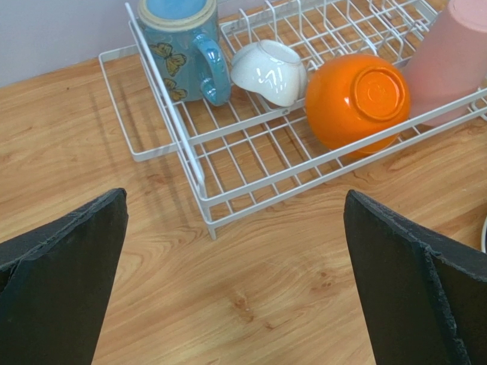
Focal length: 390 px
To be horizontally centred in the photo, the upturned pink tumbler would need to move left.
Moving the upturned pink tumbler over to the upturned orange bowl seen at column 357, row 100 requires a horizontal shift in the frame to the left.
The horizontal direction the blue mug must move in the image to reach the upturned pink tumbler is right.
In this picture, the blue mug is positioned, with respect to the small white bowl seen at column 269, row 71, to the left.
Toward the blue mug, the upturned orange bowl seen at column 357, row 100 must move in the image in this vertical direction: up.
